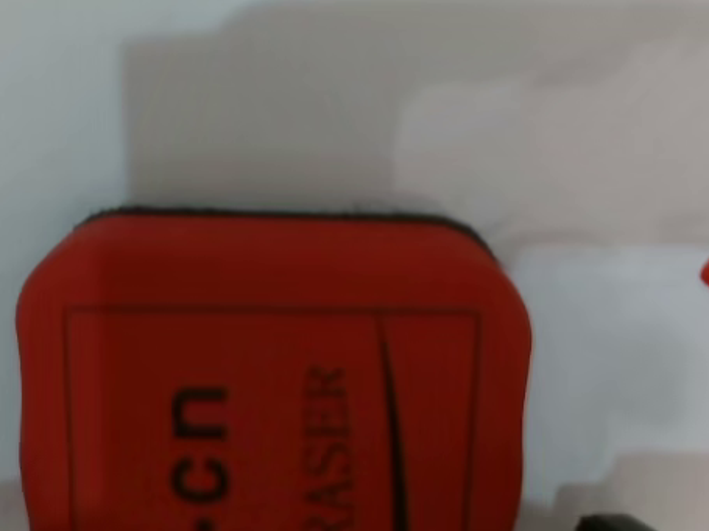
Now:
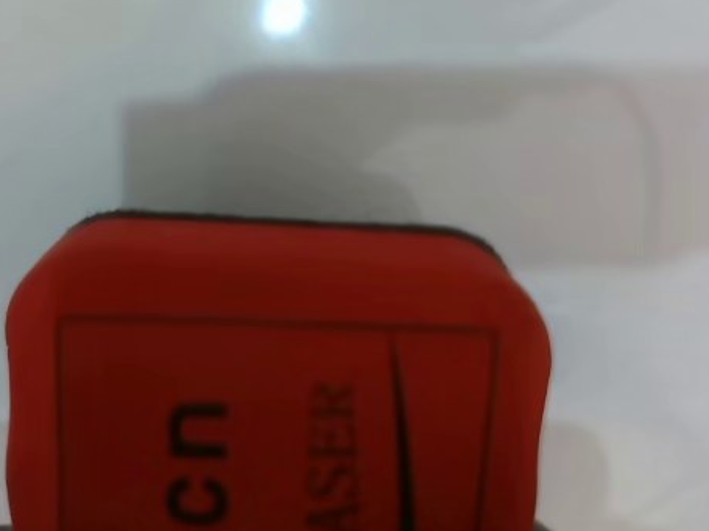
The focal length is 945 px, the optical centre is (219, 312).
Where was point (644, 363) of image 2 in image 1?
out of view
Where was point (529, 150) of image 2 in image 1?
out of view
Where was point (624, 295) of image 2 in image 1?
out of view
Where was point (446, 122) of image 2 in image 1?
out of view
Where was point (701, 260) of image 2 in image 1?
out of view
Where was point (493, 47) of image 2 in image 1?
out of view
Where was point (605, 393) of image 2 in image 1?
out of view
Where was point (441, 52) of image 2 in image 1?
out of view
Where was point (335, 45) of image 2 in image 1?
out of view
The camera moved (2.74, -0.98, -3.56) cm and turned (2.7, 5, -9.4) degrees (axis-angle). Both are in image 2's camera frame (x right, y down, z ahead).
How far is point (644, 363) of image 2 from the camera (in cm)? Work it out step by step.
In image 1: out of view, so can't triangulate
Depth by eye: about 15.3 cm
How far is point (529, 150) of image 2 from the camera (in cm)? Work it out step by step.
In image 1: out of view, so can't triangulate
Depth by eye: about 14.7 cm
